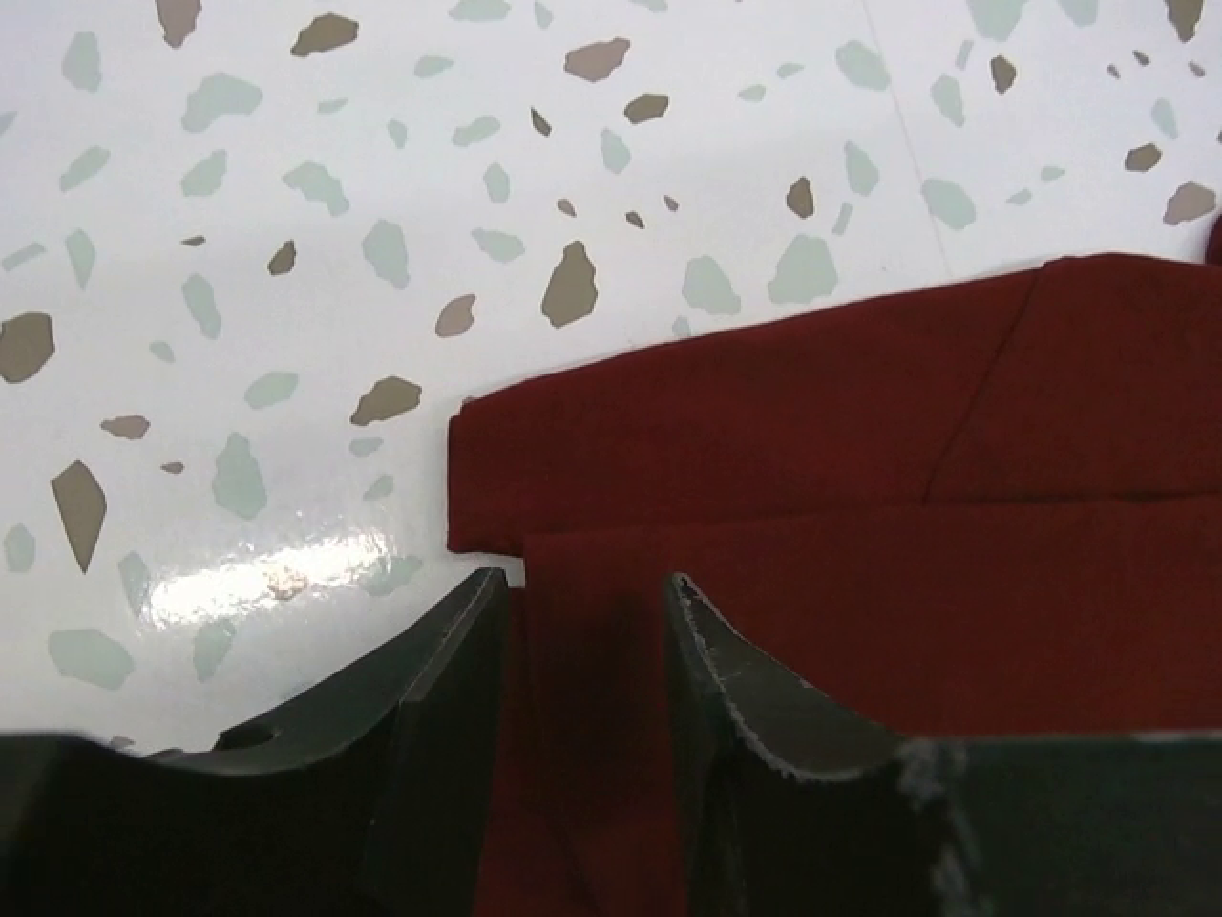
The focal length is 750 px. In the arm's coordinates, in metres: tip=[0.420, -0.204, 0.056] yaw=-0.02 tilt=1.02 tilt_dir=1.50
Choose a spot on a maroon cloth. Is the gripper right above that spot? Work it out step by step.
Maroon cloth: at (944, 495)
Going straight down, the gripper lands at: (577, 588)
Gap right in the picture ≈ 0.097 m
Gap up in the picture ≈ 0.025 m
Picture right, in the arm's axes = (cos(yaw), sin(yaw)) = (cos(-0.02), sin(-0.02)) = (1.000, -0.020)
Picture up, in the arm's axes = (-sin(yaw), cos(yaw)) = (0.020, 1.000)
Move = gap right × picture right + gap up × picture up = 0.097 × (1.000, -0.020) + 0.025 × (0.020, 1.000) = (0.098, 0.023) m
New position = tip + move = (0.420, -0.204) + (0.098, 0.023) = (0.518, -0.181) m
Length of the move = √(0.098² + 0.023²) = 0.101 m
Lined up (within 0.02 m)? 0.101 ≥ 0.02, so no
